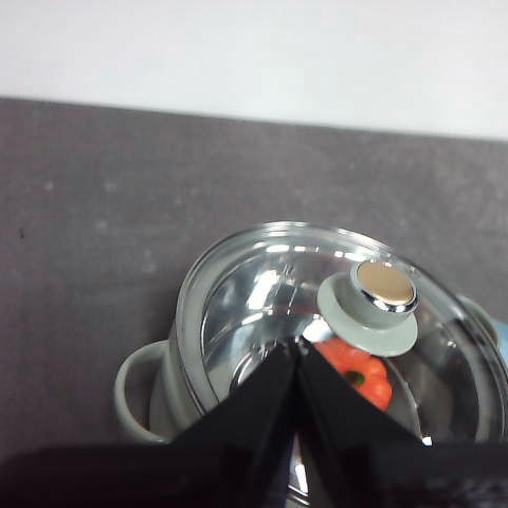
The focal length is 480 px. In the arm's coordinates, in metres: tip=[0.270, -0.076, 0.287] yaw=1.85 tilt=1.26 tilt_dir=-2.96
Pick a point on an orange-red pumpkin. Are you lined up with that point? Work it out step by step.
Orange-red pumpkin: pixel (363, 373)
Spot straight below the gripper: below the picture
Error right in the picture ≈ 0.095 m
Error up in the picture ≈ 0.124 m
Picture right, in the arm's axes = (cos(yaw), sin(yaw)) = (cos(1.85), sin(1.85)) = (-0.276, 0.961)
Picture up, in the arm's axes = (-sin(yaw), cos(yaw)) = (-0.961, -0.276)
Move = error right * picture right + error up * picture up = 0.095 * (-0.276, 0.961) + 0.124 * (-0.961, -0.276) = (-0.145, 0.057) m
New position = tip + move = (0.270, -0.076) + (-0.145, 0.057) = (0.125, -0.019) m
Distance to move = sqrt((-0.145)^2 + 0.057^2) = 0.156 m
Lined up (within 0.02 m)? 0.156 >= 0.02, so no
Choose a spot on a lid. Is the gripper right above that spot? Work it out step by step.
Lid: pixel (297, 296)
Spot straight below the gripper: below the picture
Error right in the picture ≈ 0.053 m
Error up in the picture ≈ 0.211 m
Picture right, in the arm's axes = (cos(yaw), sin(yaw)) = (cos(1.85), sin(1.85)) = (-0.276, 0.961)
Picture up, in the arm's axes = (-sin(yaw), cos(yaw)) = (-0.961, -0.276)
Move = error right * picture right + error up * picture up = 0.053 * (-0.276, 0.961) + 0.211 * (-0.961, -0.276) = (-0.217, -0.007) m
New position = tip + move = (0.270, -0.076) + (-0.217, -0.007) = (0.053, -0.083) m
Distance to move = sqrt((-0.217)^2 + (-0.007)^2) = 0.217 m
Lined up (within 0.02 m)? 0.217 >= 0.02, so no
